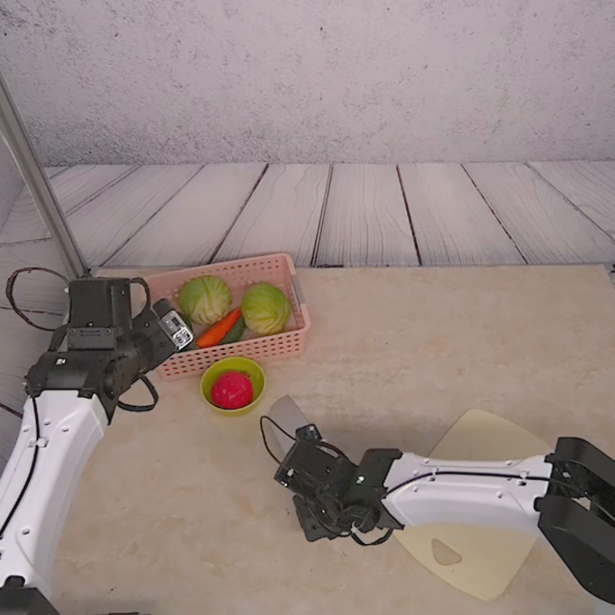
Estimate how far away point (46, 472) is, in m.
0.473
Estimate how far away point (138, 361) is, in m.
0.677
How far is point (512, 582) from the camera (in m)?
0.824
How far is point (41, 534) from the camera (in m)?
0.441
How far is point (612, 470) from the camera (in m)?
0.508
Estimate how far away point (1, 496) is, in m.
0.456
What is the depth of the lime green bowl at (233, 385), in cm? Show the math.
Opposite edges: (199, 385), (267, 385)
True size ≈ 11.7 cm
Size in pixels = 267 - 199 = 68 px
Focal length ≈ 580 px
Depth = focal length * true size / size in pixels = 580 * 11.7 / 68 = 99.8 cm
